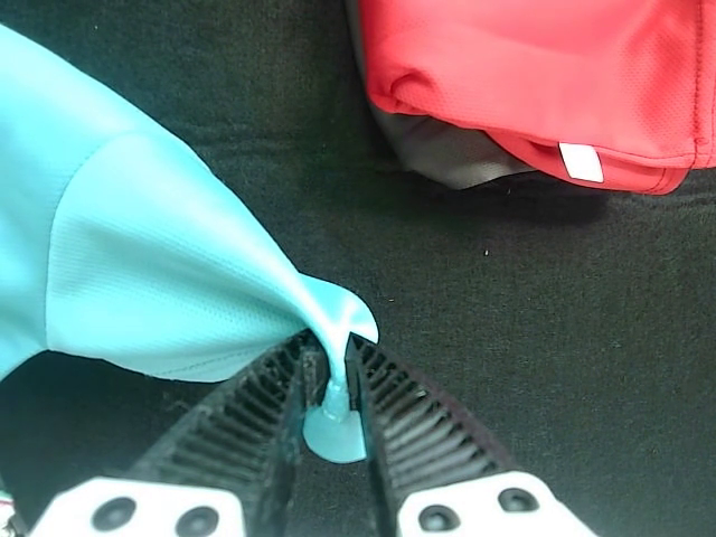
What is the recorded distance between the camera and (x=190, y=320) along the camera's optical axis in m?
0.144

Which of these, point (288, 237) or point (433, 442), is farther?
point (288, 237)

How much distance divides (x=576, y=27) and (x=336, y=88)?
0.323 ft

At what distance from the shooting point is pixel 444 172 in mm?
200

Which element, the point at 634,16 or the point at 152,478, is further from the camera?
the point at 634,16

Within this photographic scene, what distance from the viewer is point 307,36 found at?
8.79 inches

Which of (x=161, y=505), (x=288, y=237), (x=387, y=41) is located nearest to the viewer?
(x=161, y=505)

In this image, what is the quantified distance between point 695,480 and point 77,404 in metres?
0.313

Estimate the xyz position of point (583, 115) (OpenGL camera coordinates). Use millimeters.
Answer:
(81, 51, -178)

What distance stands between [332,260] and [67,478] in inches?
5.53

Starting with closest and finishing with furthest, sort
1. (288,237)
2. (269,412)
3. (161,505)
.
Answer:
(161,505)
(269,412)
(288,237)

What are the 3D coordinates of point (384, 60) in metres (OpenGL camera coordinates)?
(0.010, 0.063, -0.161)

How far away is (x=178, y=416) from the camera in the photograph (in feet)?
0.702

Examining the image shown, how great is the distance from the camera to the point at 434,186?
239 mm

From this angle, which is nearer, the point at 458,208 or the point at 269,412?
the point at 269,412

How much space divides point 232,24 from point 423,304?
15.0 centimetres

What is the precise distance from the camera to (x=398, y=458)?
87 mm

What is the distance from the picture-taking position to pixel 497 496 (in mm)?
77

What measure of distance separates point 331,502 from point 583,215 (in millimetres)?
185

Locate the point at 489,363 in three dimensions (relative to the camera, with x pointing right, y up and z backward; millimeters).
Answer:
(67, -50, -248)

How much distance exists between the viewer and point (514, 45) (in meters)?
0.171

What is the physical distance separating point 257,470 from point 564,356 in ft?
0.697

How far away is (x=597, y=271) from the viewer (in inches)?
10.25
